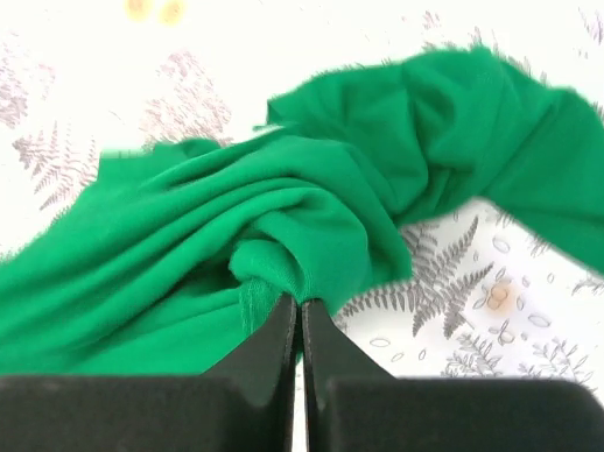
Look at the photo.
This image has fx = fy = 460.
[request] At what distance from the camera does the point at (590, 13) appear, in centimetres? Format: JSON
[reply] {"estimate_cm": 24.4}
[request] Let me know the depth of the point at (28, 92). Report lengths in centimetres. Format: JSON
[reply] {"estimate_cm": 43.9}
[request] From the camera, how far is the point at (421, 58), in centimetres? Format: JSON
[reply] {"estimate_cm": 26.0}
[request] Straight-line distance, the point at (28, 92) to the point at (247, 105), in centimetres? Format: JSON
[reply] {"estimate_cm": 25.1}
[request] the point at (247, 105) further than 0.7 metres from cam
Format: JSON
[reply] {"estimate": false}
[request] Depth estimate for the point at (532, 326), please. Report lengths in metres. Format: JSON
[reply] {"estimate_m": 0.245}
